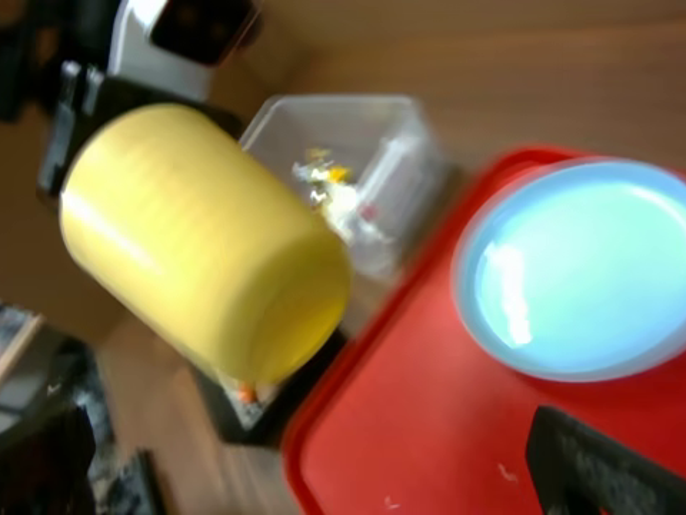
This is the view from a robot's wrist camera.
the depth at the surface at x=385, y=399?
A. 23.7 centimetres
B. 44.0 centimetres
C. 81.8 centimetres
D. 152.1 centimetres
B
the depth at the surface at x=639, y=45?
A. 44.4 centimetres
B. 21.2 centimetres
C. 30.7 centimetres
A
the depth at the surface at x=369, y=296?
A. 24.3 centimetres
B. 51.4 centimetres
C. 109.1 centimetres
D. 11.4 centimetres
B
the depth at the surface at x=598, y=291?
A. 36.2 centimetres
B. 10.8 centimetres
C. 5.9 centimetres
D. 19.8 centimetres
A
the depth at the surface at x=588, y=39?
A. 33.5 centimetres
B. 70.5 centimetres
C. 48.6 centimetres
C
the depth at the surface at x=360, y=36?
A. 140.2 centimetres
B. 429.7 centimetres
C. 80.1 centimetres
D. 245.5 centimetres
C
